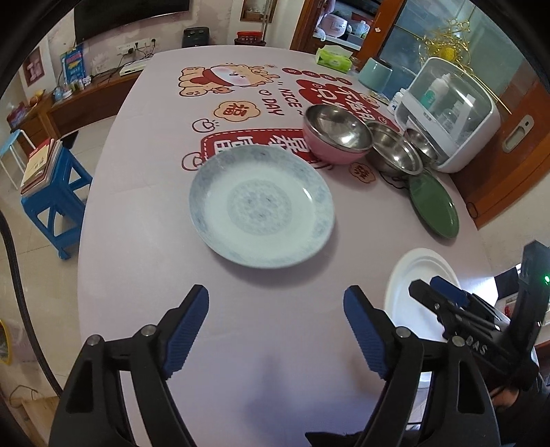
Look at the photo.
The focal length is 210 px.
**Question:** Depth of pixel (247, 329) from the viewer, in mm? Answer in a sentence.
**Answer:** The depth of pixel (247, 329) is 207 mm.

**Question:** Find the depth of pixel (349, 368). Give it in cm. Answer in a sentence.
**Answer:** Looking through the camera, pixel (349, 368) is about 20.4 cm away.

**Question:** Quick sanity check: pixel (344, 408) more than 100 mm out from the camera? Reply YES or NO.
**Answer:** YES

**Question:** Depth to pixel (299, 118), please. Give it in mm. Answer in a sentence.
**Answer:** In this image, the depth of pixel (299, 118) is roughly 387 mm.

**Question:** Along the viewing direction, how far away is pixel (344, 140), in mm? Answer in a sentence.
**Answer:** Looking through the camera, pixel (344, 140) is about 326 mm away.

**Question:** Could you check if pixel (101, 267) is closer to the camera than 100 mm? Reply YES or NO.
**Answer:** NO

